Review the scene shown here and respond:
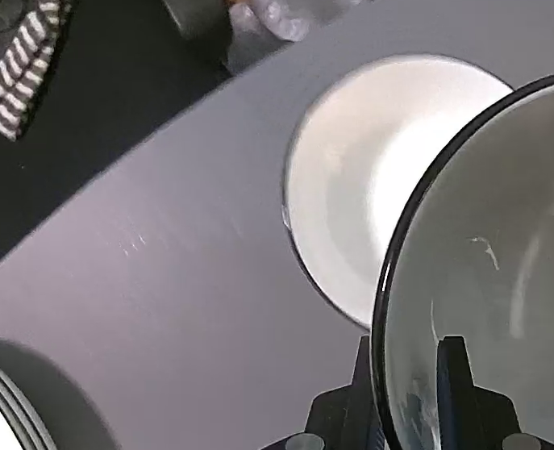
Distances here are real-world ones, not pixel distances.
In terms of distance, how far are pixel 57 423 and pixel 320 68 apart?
24.8cm

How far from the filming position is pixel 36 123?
504mm

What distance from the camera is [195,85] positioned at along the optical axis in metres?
0.467

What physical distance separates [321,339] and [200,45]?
218mm

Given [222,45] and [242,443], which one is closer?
[242,443]

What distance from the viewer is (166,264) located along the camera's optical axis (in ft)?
0.822

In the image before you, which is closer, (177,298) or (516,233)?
(516,233)

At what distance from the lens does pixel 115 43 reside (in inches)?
19.11

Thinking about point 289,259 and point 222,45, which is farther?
point 222,45

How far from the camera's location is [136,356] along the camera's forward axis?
250mm

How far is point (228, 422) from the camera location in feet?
0.788

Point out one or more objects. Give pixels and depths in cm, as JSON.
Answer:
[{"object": "striped cloth", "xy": [16, 66], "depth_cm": 48.9}, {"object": "black chair", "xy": [32, 114], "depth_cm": 50.5}, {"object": "grey table", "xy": [153, 260], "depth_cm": 25.2}]

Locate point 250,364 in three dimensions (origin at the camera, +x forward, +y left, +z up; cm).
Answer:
(24.0, 1.5, -6.9)

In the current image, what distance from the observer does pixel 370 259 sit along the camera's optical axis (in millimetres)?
212

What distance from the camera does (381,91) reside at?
0.607ft

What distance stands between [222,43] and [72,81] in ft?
0.797

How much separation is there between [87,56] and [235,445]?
0.429 metres

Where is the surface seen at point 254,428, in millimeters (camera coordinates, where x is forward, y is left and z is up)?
(238, 16, -102)
